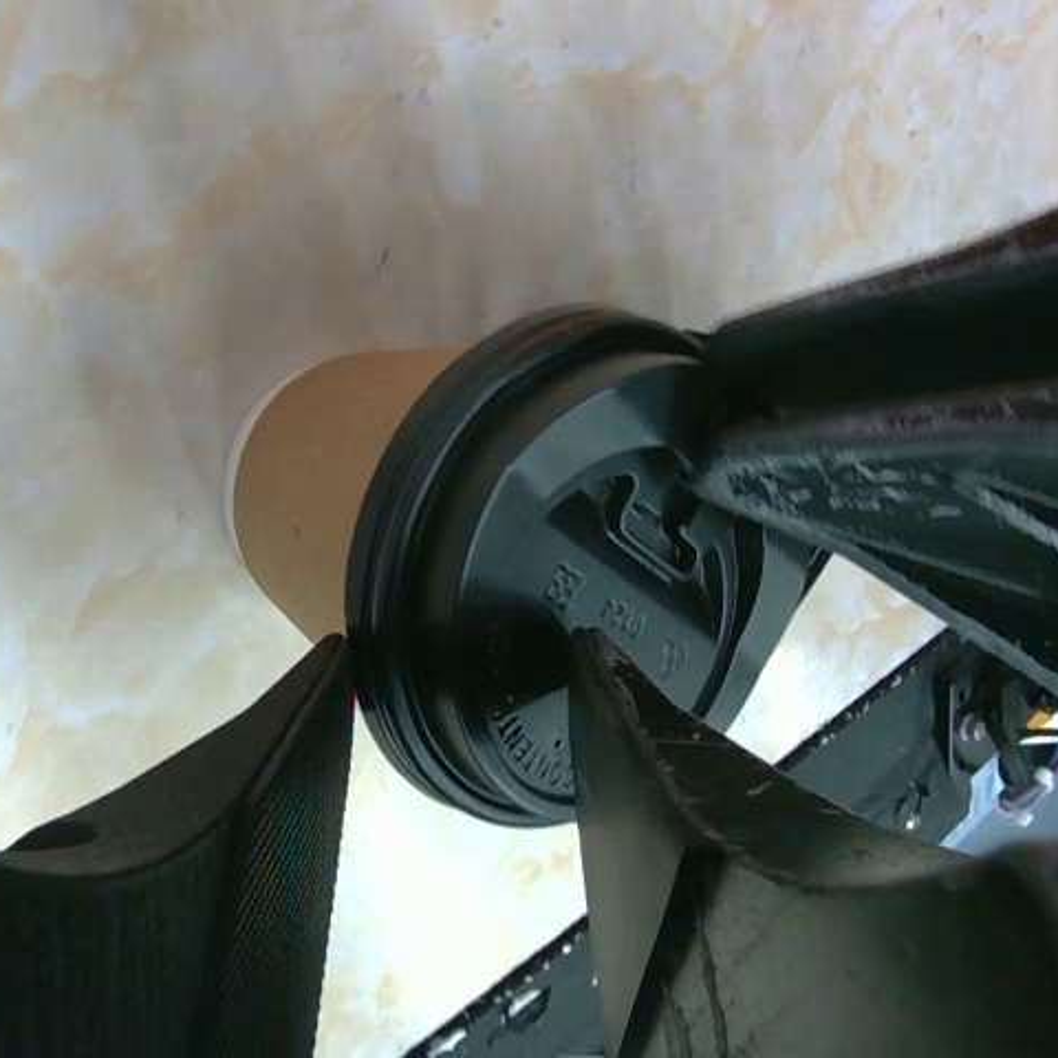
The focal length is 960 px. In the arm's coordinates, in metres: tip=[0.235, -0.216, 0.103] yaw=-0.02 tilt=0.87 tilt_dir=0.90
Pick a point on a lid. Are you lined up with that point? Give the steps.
Lid: at (538, 534)
Spot straight below the gripper: (460, 652)
Error right in the picture ≈ 0.005 m
Error up in the picture ≈ 0.021 m
Picture right, in the arm's axes = (cos(yaw), sin(yaw)) = (cos(-0.02), sin(-0.02)) = (1.000, -0.020)
Picture up, in the arm's axes = (-sin(yaw), cos(yaw)) = (0.020, 1.000)
Move = error right · picture right + error up · picture up = 0.005 · (1.000, -0.020) + 0.021 · (0.020, 1.000) = (0.005, 0.021) m
New position = tip + move = (0.235, -0.216) + (0.005, 0.021) = (0.240, -0.195) m
Length of the move = √(0.005² + 0.021²) = 0.022 m
Lined up (within 0.02 m)? 0.022 ≥ 0.02, so no
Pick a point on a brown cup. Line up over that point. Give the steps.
Brown cup: at (318, 428)
Spot straight below the gripper: (460, 652)
Error right in the picture ≈ 0.004 m
Error up in the picture ≈ 0.030 m
Picture right, in the arm's axes = (cos(yaw), sin(yaw)) = (cos(-0.02), sin(-0.02)) = (1.000, -0.020)
Picture up, in the arm's axes = (-sin(yaw), cos(yaw)) = (0.020, 1.000)
Move = error right · picture right + error up · picture up = 0.004 · (1.000, -0.020) + 0.030 · (0.020, 1.000) = (0.005, 0.030) m
New position = tip + move = (0.235, -0.216) + (0.005, 0.030) = (0.240, -0.186) m
Length of the move = √(0.005² + 0.030²) = 0.030 m
Already lined up (within 0.02 m)? 0.030 ≥ 0.02, so no
